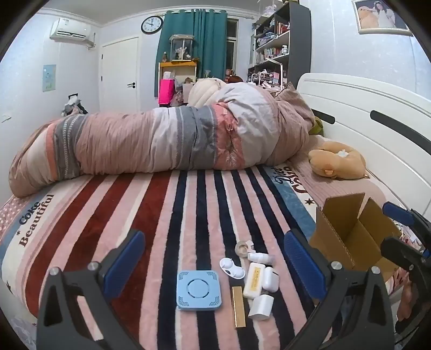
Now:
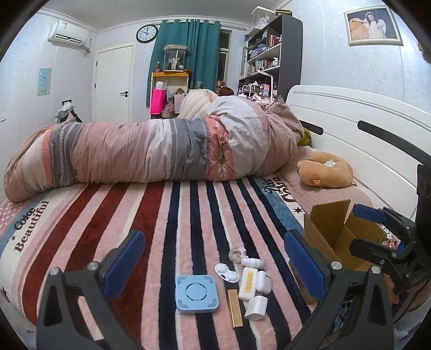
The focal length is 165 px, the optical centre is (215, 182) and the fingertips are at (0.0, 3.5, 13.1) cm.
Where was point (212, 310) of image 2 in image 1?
[214, 308]
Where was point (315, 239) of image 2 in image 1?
[326, 235]
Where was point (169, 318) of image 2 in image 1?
[169, 316]
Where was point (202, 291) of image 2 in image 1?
[204, 288]
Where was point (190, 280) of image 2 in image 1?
[193, 276]
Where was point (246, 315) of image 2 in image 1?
[250, 314]
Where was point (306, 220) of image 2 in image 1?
[318, 214]
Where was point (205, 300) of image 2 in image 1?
[207, 298]
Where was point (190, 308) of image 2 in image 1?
[191, 306]
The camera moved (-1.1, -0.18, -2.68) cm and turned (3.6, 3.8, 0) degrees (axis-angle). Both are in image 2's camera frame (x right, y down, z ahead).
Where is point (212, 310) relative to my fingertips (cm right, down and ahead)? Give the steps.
Same point in image 1: (214, 308)
Lens distortion: too large to triangulate
Depth by eye ≈ 24.2 cm
Right of the camera ≈ -0.5 cm
Down from the camera ≈ 24.1 cm
From the fingertips = (right, down, depth) − fingertips = (-0.5, 24.1, 24.2) − (0.0, 3.5, 13.1) = (-0.5, 20.6, 11.1) cm
Between the fingers? no
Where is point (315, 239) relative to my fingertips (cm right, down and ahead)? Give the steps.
Same point in image 1: (326, 235)
Lens distortion: too large to triangulate
Depth by eye ≈ 24.5 cm
Right of the camera ≈ 18.2 cm
Down from the camera ≈ 10.3 cm
From the fingertips = (right, down, depth) − fingertips = (18.2, 10.3, 24.5) − (0.0, 3.5, 13.1) = (18.2, 6.8, 11.4) cm
Between the fingers? no
